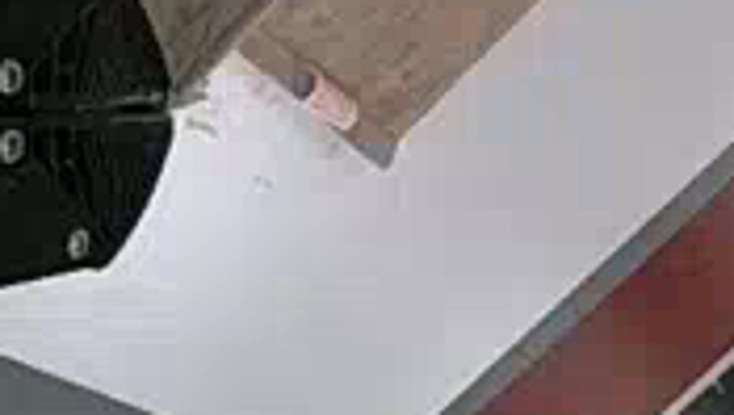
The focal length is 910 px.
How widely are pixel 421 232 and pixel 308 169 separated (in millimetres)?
96

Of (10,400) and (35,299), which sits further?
(10,400)

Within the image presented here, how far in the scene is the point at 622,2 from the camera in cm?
47.3

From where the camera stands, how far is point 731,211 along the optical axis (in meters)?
2.39

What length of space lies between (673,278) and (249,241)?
219.9cm

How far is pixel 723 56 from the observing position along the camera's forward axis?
54.2 cm

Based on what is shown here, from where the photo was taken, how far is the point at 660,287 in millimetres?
2460

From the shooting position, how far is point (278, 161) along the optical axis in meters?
0.44

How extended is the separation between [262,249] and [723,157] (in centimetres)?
196.8

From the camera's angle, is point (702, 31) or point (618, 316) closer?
point (702, 31)

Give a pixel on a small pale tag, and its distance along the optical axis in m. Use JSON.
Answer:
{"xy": [329, 102], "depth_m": 0.419}

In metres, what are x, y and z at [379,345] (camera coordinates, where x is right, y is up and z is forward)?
(0.009, -0.082, 0.566)

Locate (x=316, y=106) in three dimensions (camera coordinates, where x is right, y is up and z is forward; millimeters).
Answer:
(-22, 46, 420)

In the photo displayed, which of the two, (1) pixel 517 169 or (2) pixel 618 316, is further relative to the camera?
(2) pixel 618 316

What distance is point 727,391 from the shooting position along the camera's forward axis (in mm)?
3151

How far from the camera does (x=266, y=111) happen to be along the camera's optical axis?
0.42 metres

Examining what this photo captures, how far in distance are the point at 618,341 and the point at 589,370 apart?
4.58 inches

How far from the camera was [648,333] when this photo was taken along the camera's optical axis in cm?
258.7
